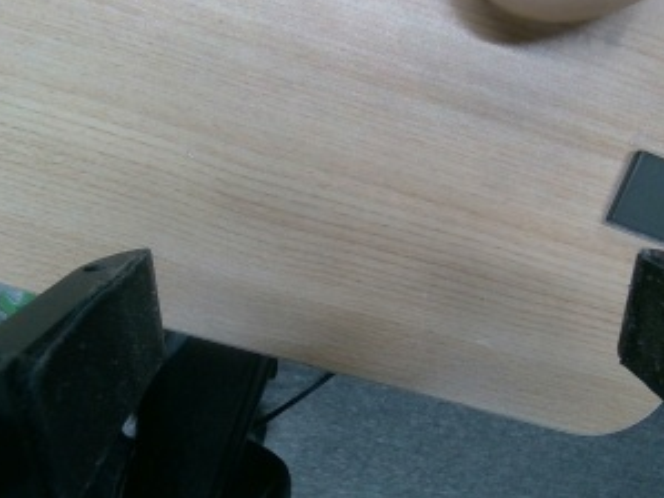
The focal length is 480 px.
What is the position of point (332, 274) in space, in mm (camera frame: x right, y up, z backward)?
(0, -7, -138)

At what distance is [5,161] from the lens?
13.6cm

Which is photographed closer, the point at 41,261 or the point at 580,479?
the point at 41,261

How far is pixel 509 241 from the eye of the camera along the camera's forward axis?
133 millimetres

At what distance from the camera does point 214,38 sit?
0.416 ft

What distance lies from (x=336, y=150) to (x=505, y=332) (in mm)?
72

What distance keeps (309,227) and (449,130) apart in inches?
1.82

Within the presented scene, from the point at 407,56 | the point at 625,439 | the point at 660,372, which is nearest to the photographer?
the point at 660,372

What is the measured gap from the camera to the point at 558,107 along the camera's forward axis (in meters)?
0.12

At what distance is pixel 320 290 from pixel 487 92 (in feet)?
0.23

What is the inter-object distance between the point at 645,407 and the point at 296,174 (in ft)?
0.42

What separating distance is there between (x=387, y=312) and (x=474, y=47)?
75mm

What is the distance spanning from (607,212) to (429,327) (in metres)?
0.06

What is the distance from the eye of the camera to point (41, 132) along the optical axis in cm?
13.4

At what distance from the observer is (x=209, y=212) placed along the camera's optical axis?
13.6 cm

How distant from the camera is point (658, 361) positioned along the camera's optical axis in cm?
7.9

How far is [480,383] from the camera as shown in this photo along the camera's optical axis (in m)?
0.14

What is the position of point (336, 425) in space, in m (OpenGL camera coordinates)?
(0.009, -0.313, -0.854)

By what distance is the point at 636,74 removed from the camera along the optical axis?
0.402ft

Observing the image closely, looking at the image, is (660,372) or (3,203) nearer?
(660,372)

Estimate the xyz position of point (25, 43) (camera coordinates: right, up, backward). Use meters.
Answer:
(-0.079, 0.053, -0.130)

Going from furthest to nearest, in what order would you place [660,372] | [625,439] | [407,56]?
[625,439]
[407,56]
[660,372]

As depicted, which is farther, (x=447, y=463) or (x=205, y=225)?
(x=447, y=463)
